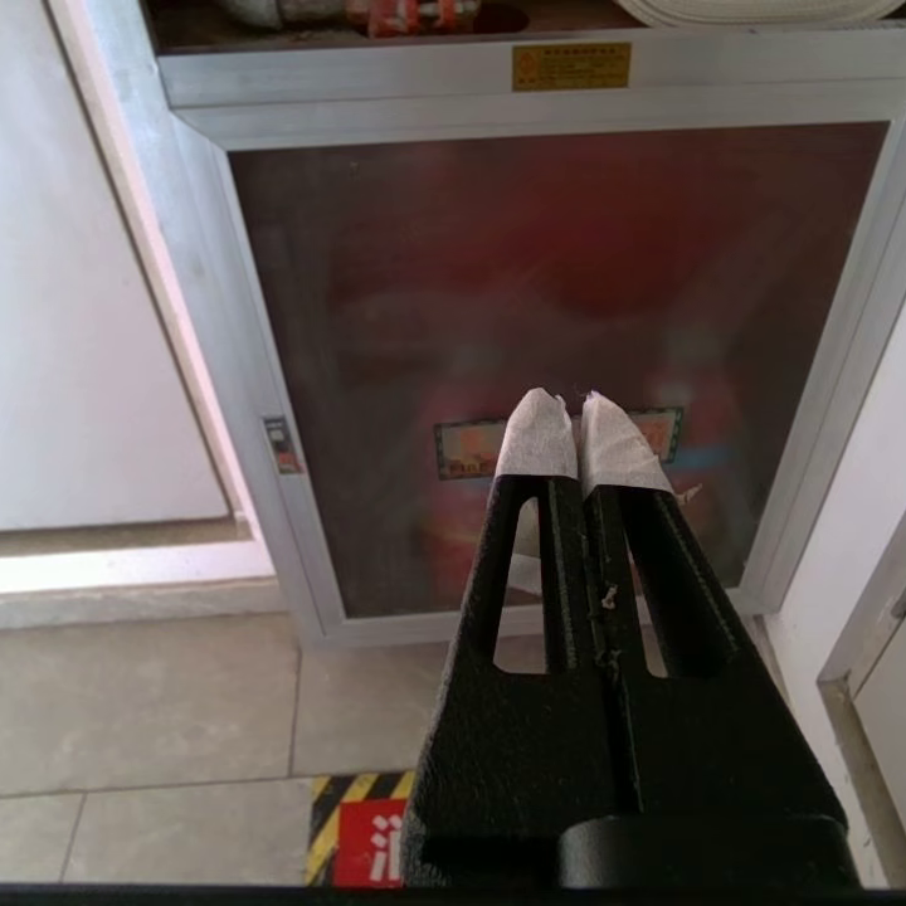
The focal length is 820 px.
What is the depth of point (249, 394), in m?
0.839
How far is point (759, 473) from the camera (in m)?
1.002
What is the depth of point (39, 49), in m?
0.793
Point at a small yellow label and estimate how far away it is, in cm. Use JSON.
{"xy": [554, 67], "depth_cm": 62.8}
